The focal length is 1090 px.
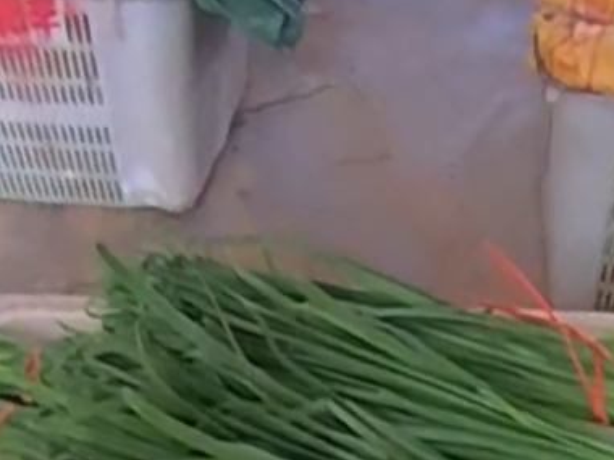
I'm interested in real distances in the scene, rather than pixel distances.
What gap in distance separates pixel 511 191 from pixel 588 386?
0.865 metres

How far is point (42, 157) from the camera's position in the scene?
124.0 cm

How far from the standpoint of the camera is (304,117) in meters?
1.474

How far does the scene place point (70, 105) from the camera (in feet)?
3.872

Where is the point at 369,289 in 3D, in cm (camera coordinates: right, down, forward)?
(4.1, 3.9, 71.5)

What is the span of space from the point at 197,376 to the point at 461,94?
3.672 ft

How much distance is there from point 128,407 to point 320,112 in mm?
990

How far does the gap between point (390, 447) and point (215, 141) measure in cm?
86.5

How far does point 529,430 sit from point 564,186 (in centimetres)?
63.0

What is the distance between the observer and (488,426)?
0.630 meters

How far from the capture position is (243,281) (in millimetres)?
711

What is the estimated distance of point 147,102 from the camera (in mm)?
1214

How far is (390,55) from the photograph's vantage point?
1.674 m

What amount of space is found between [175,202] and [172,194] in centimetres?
1.7

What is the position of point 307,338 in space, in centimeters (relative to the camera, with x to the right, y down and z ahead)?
(0.1, 6.5, 65.3)

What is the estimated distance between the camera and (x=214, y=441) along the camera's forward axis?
1.792 feet

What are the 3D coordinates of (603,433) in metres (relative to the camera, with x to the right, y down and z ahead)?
(0.184, 0.127, 0.657)

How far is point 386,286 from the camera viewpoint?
0.717 m
